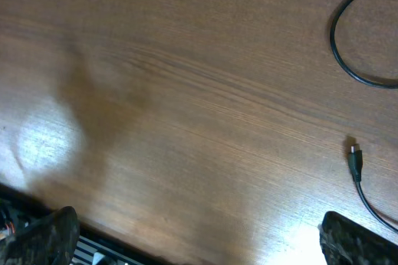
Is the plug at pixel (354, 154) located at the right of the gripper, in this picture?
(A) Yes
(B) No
(A) Yes
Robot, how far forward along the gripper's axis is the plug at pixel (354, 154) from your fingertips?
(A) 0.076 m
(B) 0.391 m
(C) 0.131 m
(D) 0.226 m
(D) 0.226 m
